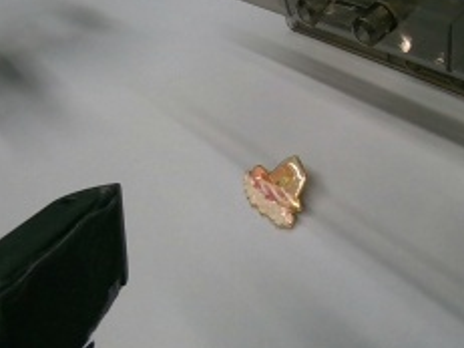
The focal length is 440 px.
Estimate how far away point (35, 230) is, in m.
0.065
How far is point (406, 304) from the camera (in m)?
0.164
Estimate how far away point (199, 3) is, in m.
0.345
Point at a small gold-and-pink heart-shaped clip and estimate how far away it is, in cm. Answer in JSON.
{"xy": [272, 188], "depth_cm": 20.4}
